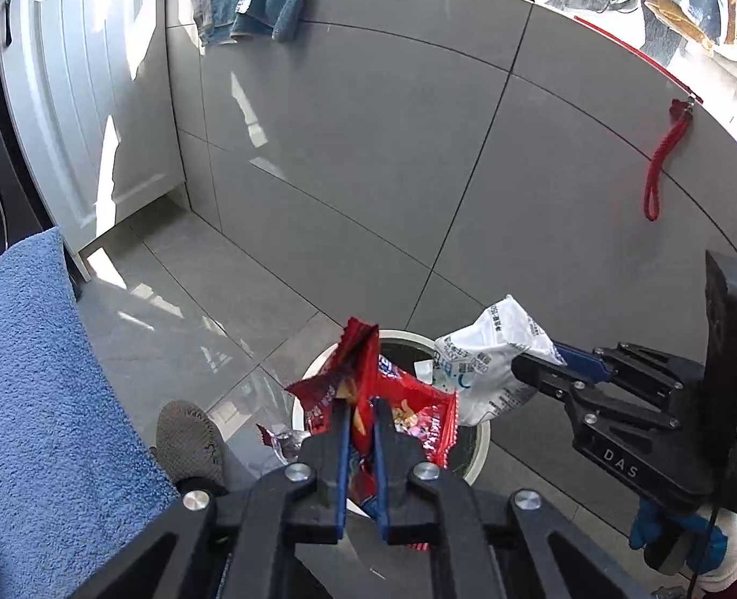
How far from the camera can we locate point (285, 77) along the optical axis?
1.338 feet

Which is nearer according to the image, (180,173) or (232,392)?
(232,392)

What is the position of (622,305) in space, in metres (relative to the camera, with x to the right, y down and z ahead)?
(0.300, 0.001, 0.305)

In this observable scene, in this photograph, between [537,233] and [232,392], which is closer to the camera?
[537,233]

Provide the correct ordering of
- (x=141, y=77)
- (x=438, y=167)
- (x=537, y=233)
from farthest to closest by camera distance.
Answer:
(x=141, y=77) > (x=438, y=167) > (x=537, y=233)

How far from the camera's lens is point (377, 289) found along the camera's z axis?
0.593 meters

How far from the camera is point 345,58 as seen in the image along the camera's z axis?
33.7 centimetres

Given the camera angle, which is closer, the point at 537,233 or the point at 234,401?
the point at 537,233

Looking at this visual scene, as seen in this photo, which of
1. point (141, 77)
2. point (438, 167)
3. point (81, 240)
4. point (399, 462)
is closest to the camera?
point (399, 462)

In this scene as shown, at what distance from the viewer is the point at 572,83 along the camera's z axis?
212mm

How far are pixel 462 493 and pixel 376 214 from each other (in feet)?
1.485

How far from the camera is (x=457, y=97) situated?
0.297m

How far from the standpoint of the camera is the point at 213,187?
75.9 centimetres

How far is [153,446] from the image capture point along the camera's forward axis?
0.511m

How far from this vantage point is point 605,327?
0.337 metres

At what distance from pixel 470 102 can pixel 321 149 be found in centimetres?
24.9

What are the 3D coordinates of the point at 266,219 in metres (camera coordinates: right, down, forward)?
(-0.224, -0.178, 0.691)

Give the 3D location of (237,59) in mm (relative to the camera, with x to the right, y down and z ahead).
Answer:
(-222, -425, 431)

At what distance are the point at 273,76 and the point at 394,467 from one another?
0.545 meters

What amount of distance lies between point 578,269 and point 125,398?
0.845 meters

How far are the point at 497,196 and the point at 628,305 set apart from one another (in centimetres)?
20.3

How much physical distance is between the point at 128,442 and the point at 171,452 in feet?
1.301

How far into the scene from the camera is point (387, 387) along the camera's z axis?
0.135 meters
